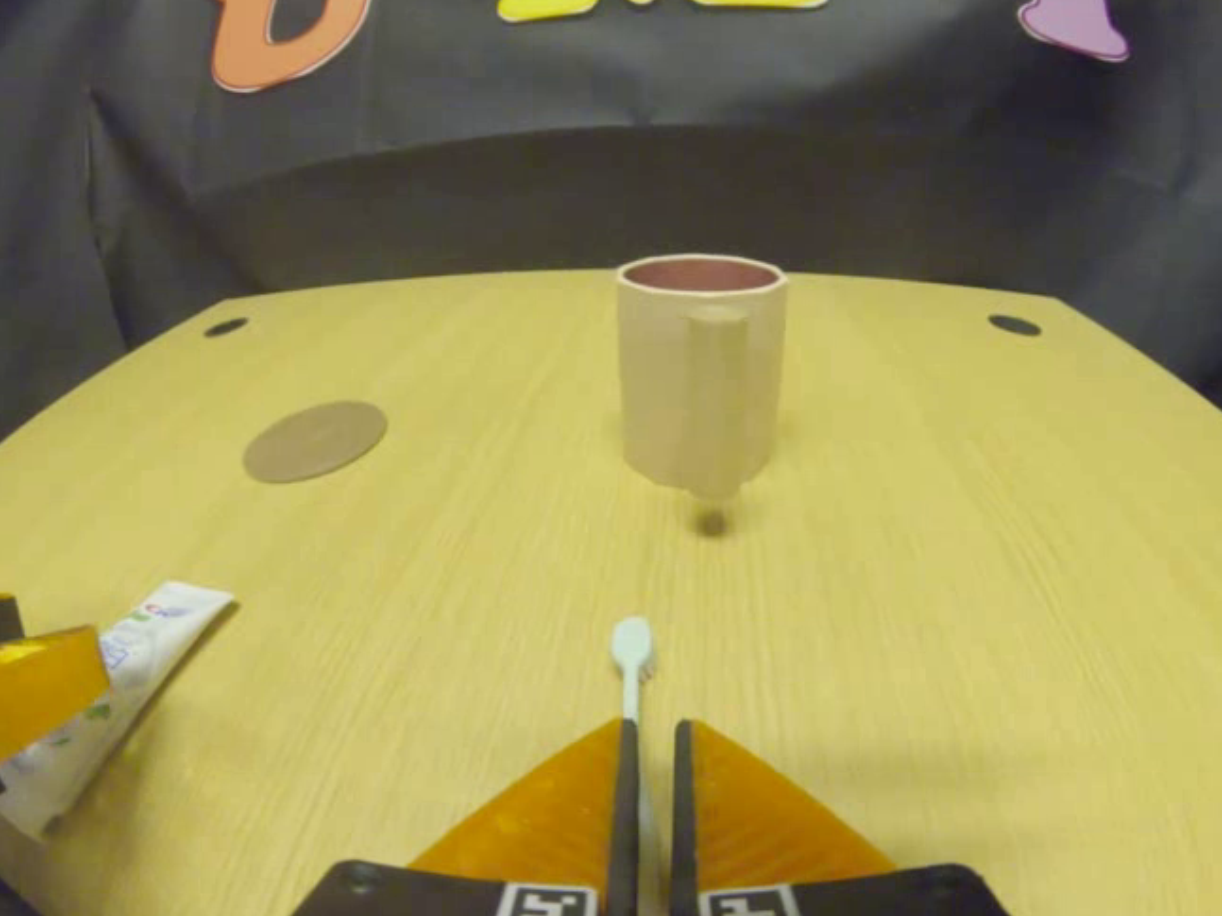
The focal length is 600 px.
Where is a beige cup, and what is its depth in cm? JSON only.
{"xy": [699, 301], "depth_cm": 21.8}
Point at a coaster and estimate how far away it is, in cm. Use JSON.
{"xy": [322, 439], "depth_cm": 32.9}
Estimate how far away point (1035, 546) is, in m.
0.232
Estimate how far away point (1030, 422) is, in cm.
32.7
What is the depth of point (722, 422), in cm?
22.1
